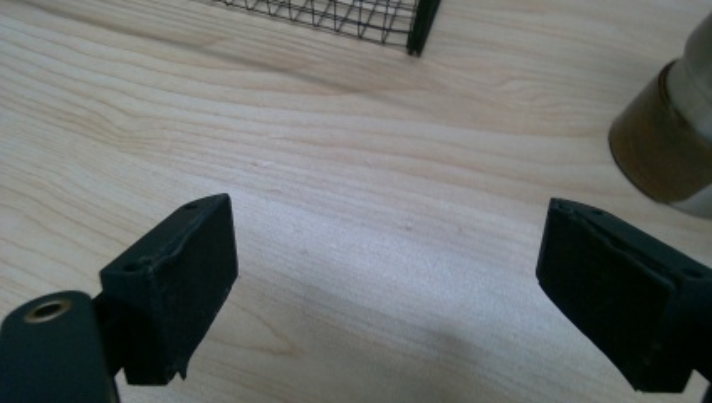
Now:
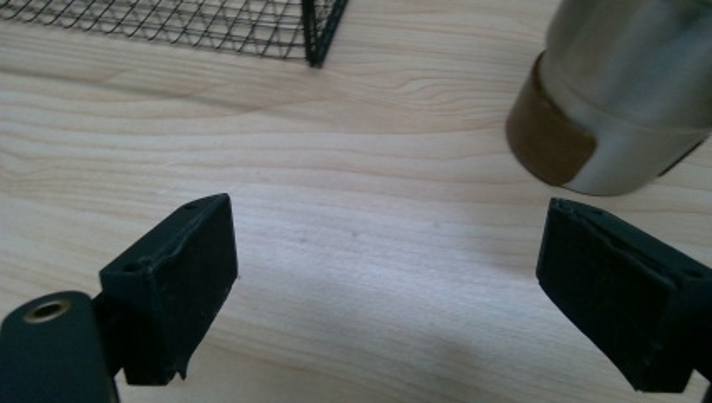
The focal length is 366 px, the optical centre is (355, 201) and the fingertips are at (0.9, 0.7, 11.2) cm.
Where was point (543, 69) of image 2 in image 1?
[672, 81]
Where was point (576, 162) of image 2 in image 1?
[698, 181]
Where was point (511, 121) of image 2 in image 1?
[616, 132]
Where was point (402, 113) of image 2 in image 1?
[502, 112]
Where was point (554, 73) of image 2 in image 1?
[692, 85]
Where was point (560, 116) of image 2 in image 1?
[690, 132]
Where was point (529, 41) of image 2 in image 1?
[631, 51]
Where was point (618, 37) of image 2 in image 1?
out of view
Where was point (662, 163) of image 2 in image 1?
out of view
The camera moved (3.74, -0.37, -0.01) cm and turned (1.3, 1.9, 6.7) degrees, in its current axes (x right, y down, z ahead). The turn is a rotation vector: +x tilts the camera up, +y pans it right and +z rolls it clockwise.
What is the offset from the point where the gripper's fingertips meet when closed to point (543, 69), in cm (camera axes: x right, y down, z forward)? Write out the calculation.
Match in image 1: (672, 81)
Lens distortion: small
With the camera's turn undone = (672, 81) rotated by (-1.3, -1.9, -6.7) degrees = (634, 59)
Shift in x = 634 − 543 = 91 px
Pixels from centre = 634 − 355 = 279 px
Depth = (focal length × move right − pixels from centre × move ahead) / shift = (366 × 3.74 − 279 × (-0.01)) / 91 = (1368.84 − (-2.79)) / 91 = 1371.63 / 91 = 15.1 cm
Right of the camera = (x − centre x) × depth / focal length = (543 − 355) × 15.1 / 366 = 7.8 cm
Down from the camera = (y − centre y) × depth / focal length = (69 − 201) × 15.1 / 366 = -5.4 cm
From the fingertips = (right, down, depth) − fingertips = (7.8, -5.4, 15.1) − (0.9, 0.7, 11.2) = (6.9, -6.1, 3.9) cm
Between the fingers? no
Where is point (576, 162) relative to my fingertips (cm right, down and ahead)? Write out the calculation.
Match in image 1: (698, 181)
Lens distortion: small
With the camera's turn undone = (698, 181) rotated by (-1.3, -1.9, -6.7) degrees = (671, 152)
Shift in x = 671 − 576 = 95 px
Pixels from centre = 671 − 355 = 316 px
Depth = (focal length × move right − pixels from centre × move ahead) / shift = (366 × 3.74 − 316 × (-0.01)) / 95 = (1368.84 − (-3.16)) / 95 = 1372 / 95 = 14.4 cm
Right of the camera = (x − centre x) × depth / focal length = (576 − 355) × 14.4 / 366 = 8.7 cm
Down from the camera = (y − centre y) × depth / focal length = (162 − 201) × 14.4 / 366 = -1.5 cm
From the fingertips = (right, down, depth) − fingertips = (8.7, -1.5, 14.4) − (0.9, 0.7, 11.2) = (7.8, -2.2, 3.2) cm
Between the fingers? no
